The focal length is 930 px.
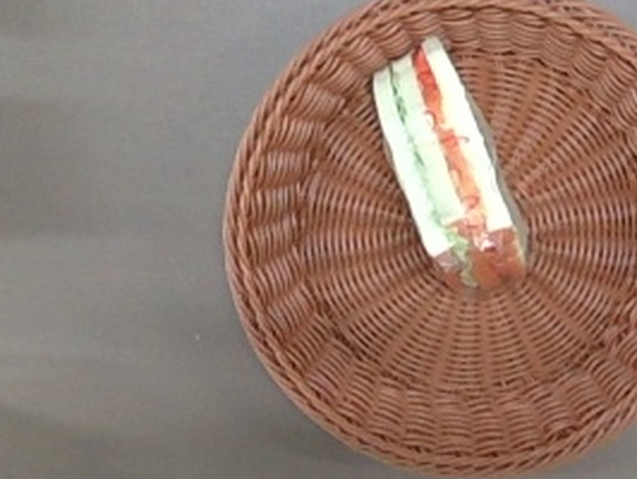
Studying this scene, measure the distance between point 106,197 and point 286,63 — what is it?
14.5 centimetres

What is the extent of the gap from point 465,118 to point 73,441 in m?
0.348

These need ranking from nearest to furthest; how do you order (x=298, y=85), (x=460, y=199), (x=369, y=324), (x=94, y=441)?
1. (x=460, y=199)
2. (x=298, y=85)
3. (x=369, y=324)
4. (x=94, y=441)

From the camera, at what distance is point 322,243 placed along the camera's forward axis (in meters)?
0.593

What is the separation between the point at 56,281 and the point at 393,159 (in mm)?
255

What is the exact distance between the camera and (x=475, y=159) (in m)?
0.485

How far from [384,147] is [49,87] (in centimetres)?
22.7

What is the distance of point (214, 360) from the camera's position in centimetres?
62.4

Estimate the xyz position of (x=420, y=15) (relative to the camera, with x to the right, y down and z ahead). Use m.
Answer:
(0.059, -0.127, 0.533)

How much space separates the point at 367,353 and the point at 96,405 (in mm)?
188

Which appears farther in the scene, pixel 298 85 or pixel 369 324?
pixel 369 324

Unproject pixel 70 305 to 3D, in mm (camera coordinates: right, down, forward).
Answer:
(-161, 44, 632)

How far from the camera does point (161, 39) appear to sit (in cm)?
60.3

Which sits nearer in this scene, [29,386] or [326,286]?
[326,286]

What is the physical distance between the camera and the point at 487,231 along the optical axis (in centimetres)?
46.3

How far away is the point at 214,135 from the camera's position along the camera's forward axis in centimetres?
60.6

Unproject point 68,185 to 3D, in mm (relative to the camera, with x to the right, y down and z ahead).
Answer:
(-158, -33, 622)

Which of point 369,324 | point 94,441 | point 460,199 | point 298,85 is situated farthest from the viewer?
point 94,441

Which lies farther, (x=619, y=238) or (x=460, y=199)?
(x=619, y=238)

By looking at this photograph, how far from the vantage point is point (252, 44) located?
1.957 ft

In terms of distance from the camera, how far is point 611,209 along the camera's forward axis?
1.854 ft

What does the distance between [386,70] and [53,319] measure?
10.81 inches

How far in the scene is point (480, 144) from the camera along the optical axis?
491 mm
